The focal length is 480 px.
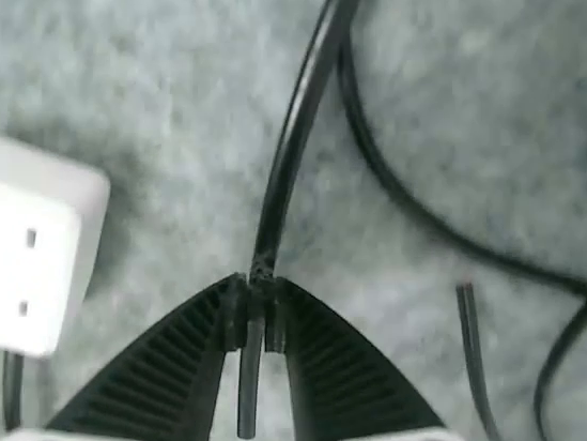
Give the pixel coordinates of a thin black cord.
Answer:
(297, 130)

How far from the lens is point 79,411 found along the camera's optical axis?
0.273 feet

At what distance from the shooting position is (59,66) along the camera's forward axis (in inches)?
4.21

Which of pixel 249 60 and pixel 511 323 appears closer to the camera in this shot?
pixel 249 60

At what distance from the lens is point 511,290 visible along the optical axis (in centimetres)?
14.1

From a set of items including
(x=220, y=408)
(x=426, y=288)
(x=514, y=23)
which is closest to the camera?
(x=514, y=23)

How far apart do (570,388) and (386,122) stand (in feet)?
0.38

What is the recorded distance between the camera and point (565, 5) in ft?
0.33

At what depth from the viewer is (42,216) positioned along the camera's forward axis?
0.353ft

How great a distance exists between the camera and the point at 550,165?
0.12 meters

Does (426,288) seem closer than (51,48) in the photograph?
No

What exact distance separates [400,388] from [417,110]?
6.0 cm

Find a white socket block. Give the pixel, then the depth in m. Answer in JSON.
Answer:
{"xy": [14, 247], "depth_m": 0.113}

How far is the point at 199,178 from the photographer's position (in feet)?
0.40

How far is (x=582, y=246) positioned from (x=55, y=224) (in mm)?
133

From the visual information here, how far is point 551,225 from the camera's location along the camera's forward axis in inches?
5.06

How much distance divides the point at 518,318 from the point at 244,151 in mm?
95

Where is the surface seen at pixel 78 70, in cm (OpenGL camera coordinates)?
(-4.8, 3.4, -10.7)

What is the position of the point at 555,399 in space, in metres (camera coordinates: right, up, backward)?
(0.088, -0.060, -0.168)
